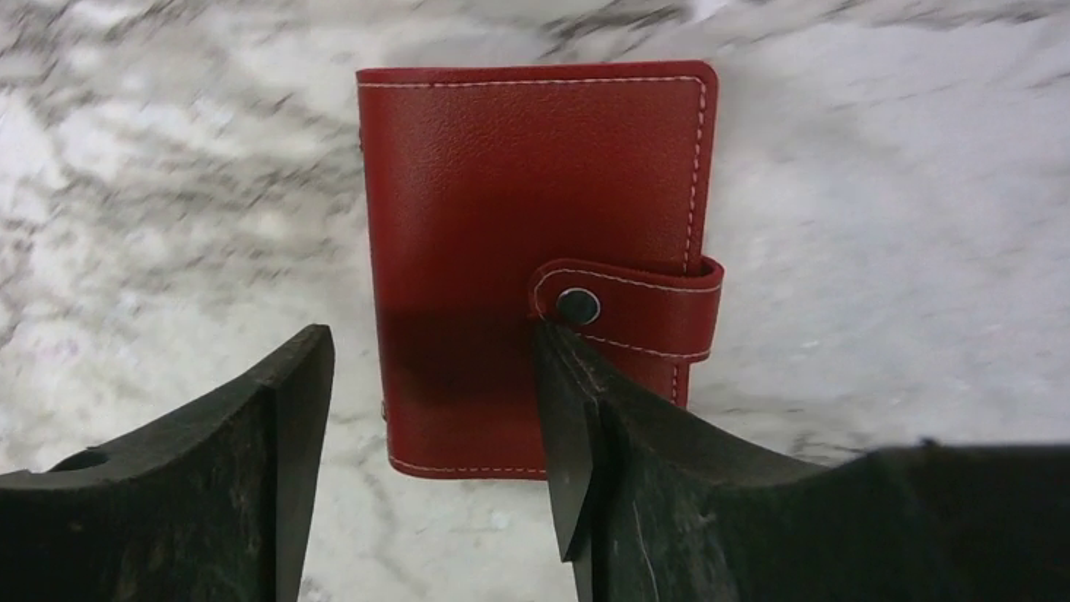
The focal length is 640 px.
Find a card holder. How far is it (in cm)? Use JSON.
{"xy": [526, 240], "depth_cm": 13.6}
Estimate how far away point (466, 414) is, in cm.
15.8
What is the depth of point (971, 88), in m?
0.124
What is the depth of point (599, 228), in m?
0.133
